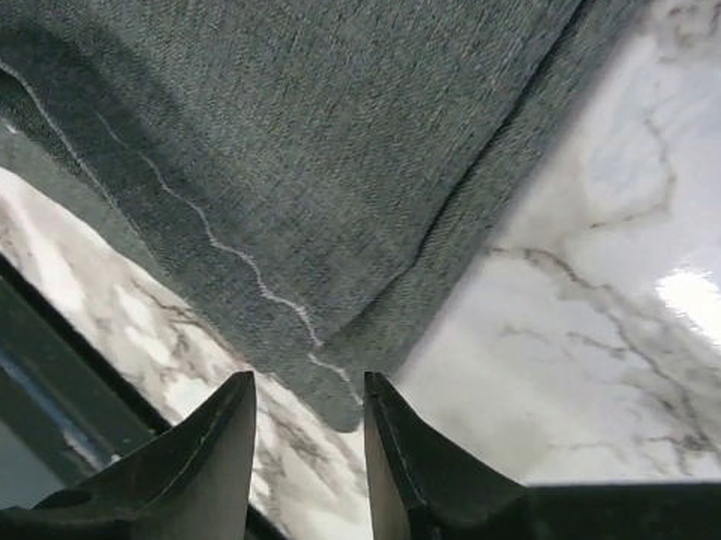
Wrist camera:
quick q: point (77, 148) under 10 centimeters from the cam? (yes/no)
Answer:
No
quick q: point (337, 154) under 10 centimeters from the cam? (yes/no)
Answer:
No
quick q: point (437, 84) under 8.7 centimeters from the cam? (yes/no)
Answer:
No
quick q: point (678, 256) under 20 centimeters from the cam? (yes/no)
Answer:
Yes
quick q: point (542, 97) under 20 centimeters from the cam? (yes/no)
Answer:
Yes
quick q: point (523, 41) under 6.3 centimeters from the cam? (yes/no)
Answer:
No
